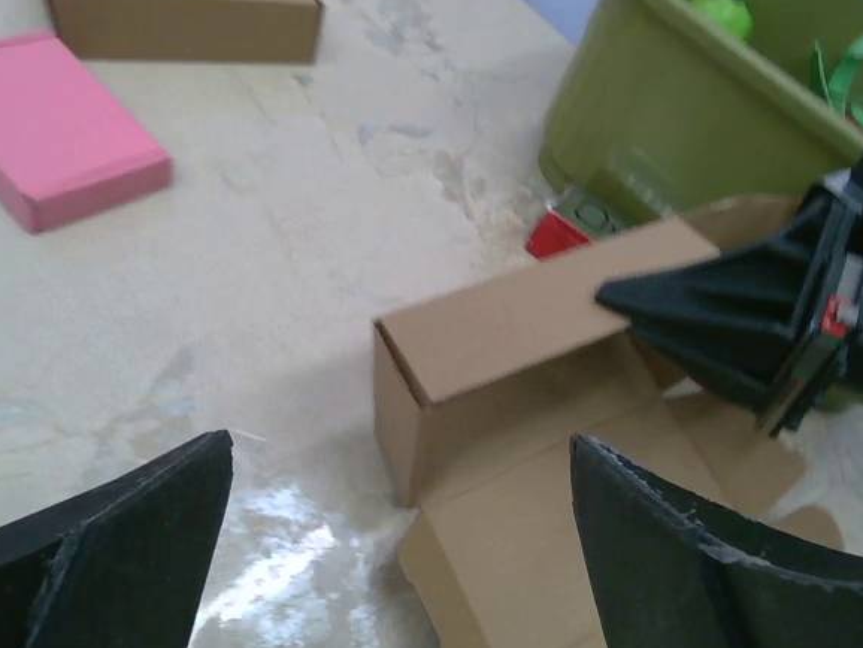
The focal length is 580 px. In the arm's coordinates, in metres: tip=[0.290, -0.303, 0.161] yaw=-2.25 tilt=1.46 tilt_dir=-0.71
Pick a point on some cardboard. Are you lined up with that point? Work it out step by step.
Cardboard: pixel (108, 24)
Spot straight below the gripper: (321, 585)
Error right in the image ≈ -0.184 m
Error up in the image ≈ 0.337 m
Image right, in the arm's axes = (cos(yaw), sin(yaw)) = (cos(-2.25), sin(-2.25)) = (-0.628, -0.778)
Image up, in the arm's axes = (-sin(yaw), cos(yaw)) = (0.778, -0.628)
Move = error right * image right + error up * image up = -0.184 * (-0.628, -0.778) + 0.337 * (0.778, -0.628) = (0.378, -0.068) m
Goal = tip + move = (0.290, -0.303) + (0.378, -0.068) = (0.668, -0.371) m
Length of the move = sqrt(0.378^2 + (-0.068)^2) = 0.384 m
Lined up (within 0.02 m)? 0.384 >= 0.02, so no
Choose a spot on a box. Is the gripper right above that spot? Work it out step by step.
Box: pixel (496, 369)
Spot straight below the gripper: (321, 585)
Error right in the image ≈ 0.053 m
Error up in the image ≈ 0.068 m
Image right, in the arm's axes = (cos(yaw), sin(yaw)) = (cos(-2.25), sin(-2.25)) = (-0.628, -0.778)
Image up, in the arm's axes = (-sin(yaw), cos(yaw)) = (0.778, -0.628)
Move = error right * image right + error up * image up = 0.053 * (-0.628, -0.778) + 0.068 * (0.778, -0.628) = (0.020, -0.084) m
Goal = tip + move = (0.290, -0.303) + (0.020, -0.084) = (0.310, -0.387) m
Length of the move = sqrt(0.020^2 + (-0.084)^2) = 0.086 m
Lined up (within 0.02 m)? 0.086 >= 0.02, so no
